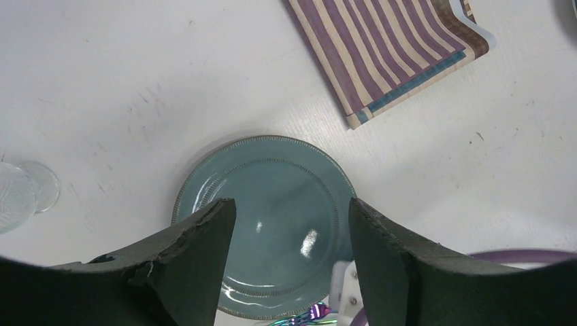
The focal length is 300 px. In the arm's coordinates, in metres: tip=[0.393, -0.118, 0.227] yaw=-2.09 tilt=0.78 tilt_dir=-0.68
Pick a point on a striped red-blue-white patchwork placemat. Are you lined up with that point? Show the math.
Striped red-blue-white patchwork placemat: at (391, 44)
Going straight down, the gripper lands at: (264, 171)
Offset right in the picture: about 0.153 m
Offset up in the picture: about 0.154 m
Picture right, in the arm's axes = (cos(yaw), sin(yaw)) = (cos(-2.09), sin(-2.09)) = (-0.496, -0.868)
Picture up, in the arm's axes = (-sin(yaw), cos(yaw)) = (0.868, -0.496)
Move = offset right * picture right + offset up * picture up = 0.153 * (-0.496, -0.868) + 0.154 * (0.868, -0.496) = (0.058, -0.209) m
Goal = tip + move = (0.393, -0.118) + (0.058, -0.209) = (0.451, -0.327) m
Length of the move = sqrt(0.058^2 + (-0.209)^2) = 0.217 m
Lined up (within 0.02 m)? 0.217 >= 0.02, so no
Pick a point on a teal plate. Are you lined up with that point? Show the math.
Teal plate: at (285, 183)
Going straight down, the gripper lands at: (264, 171)
Offset right in the picture: about 0.025 m
Offset up in the picture: about -0.015 m
Picture right, in the arm's axes = (cos(yaw), sin(yaw)) = (cos(-2.09), sin(-2.09)) = (-0.496, -0.868)
Picture up, in the arm's axes = (-sin(yaw), cos(yaw)) = (0.868, -0.496)
Move = offset right * picture right + offset up * picture up = 0.025 * (-0.496, -0.868) + (-0.015) * (0.868, -0.496) = (-0.025, -0.014) m
Goal = tip + move = (0.393, -0.118) + (-0.025, -0.014) = (0.368, -0.132) m
Length of the move = sqrt((-0.025)^2 + (-0.014)^2) = 0.029 m
Lined up (within 0.02 m)? 0.029 >= 0.02, so no
